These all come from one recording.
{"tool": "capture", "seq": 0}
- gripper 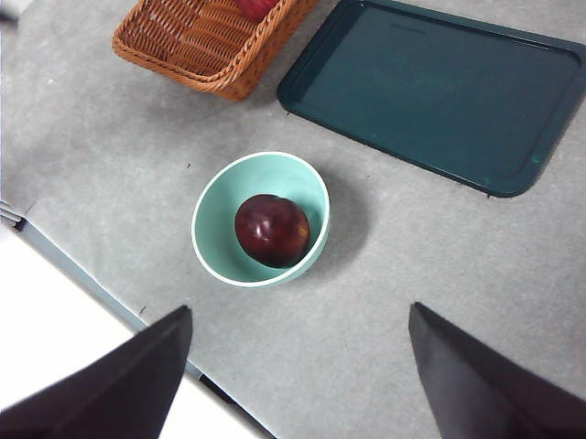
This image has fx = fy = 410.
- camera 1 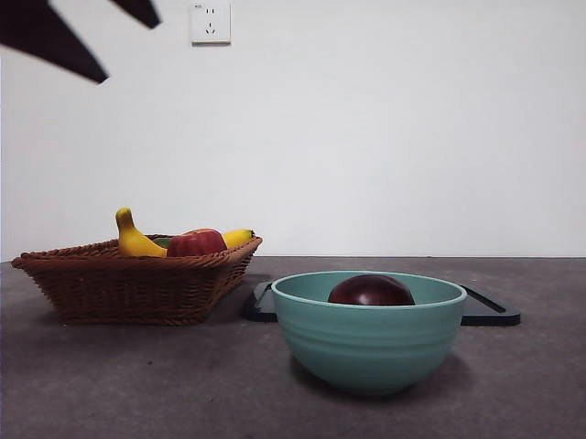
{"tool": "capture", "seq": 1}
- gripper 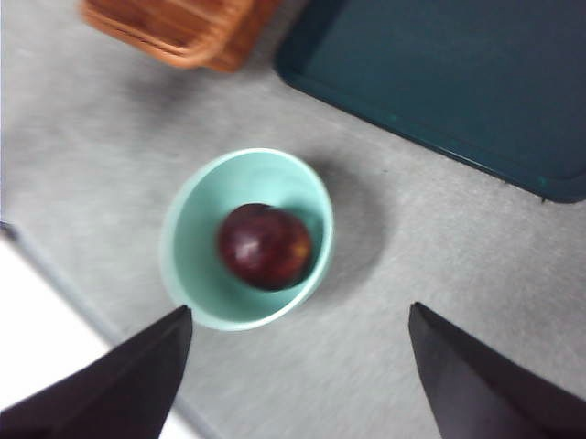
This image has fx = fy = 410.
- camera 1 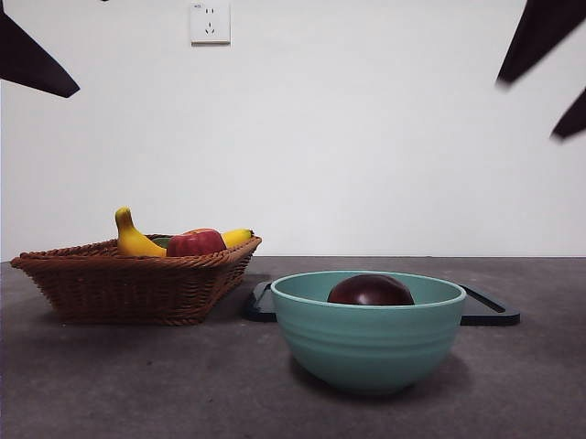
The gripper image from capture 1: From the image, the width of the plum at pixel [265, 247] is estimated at 6.6 centimeters.
